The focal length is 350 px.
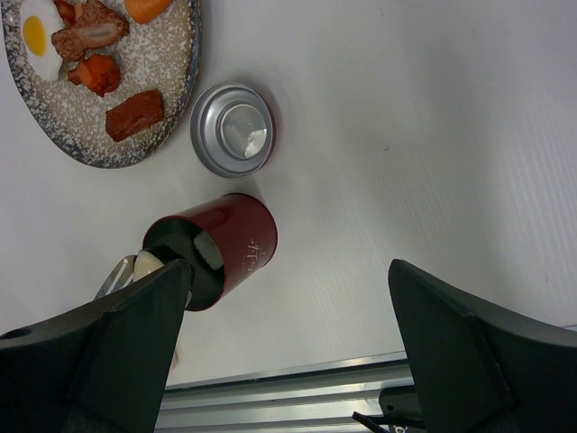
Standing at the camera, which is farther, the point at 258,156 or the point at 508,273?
the point at 258,156

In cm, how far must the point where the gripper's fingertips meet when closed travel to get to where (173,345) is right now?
5.3

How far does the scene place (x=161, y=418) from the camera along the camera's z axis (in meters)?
0.503

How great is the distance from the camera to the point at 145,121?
35.9 centimetres

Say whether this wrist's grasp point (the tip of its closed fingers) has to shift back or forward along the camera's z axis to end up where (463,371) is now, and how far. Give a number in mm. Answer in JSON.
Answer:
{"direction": "back", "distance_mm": 64}

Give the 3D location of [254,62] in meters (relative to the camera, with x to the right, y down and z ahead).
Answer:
(-0.035, -0.146, 0.326)

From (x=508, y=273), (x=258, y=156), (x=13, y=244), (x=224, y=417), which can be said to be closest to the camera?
(x=508, y=273)

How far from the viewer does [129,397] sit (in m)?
0.095

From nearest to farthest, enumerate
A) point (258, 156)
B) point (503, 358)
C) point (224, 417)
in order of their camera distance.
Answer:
point (503, 358)
point (258, 156)
point (224, 417)

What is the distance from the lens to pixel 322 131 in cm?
31.9

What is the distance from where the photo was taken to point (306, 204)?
341mm

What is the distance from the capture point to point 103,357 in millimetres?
82

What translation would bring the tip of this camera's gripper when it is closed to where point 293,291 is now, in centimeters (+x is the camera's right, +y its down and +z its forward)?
(0.3, 5.5, 22.2)

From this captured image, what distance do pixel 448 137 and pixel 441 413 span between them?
23.5 cm

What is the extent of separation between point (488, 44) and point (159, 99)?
0.972ft

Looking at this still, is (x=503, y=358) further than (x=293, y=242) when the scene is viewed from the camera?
No

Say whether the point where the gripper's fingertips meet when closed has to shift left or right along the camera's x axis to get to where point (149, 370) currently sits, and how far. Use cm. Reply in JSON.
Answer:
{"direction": "left", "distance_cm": 4.2}

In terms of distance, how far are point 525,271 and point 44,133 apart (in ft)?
1.829

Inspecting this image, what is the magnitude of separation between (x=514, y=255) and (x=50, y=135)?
1.662 feet

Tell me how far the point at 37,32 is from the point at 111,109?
4.79 inches

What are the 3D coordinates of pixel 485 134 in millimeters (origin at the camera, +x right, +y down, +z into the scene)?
(150, -67, 272)

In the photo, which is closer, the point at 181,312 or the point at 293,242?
the point at 181,312

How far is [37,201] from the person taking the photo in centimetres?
48.9

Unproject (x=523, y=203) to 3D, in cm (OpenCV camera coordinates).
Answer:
(18.1, -1.3, 27.4)

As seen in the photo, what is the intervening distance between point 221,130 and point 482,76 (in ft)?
0.765

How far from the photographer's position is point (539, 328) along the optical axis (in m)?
0.076

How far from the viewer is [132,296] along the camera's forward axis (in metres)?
0.100
